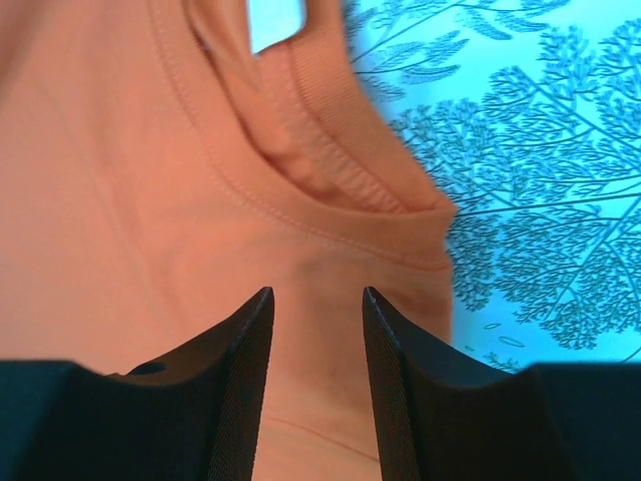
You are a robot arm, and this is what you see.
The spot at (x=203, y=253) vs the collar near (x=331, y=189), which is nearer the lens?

The collar near (x=331, y=189).

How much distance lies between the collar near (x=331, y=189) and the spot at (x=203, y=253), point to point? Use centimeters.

7.4 cm.

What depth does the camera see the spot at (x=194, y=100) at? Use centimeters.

15.7 cm.

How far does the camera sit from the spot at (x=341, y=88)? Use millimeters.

129 mm.

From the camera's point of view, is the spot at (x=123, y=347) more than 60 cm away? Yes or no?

No.

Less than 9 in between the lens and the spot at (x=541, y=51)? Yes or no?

Yes.

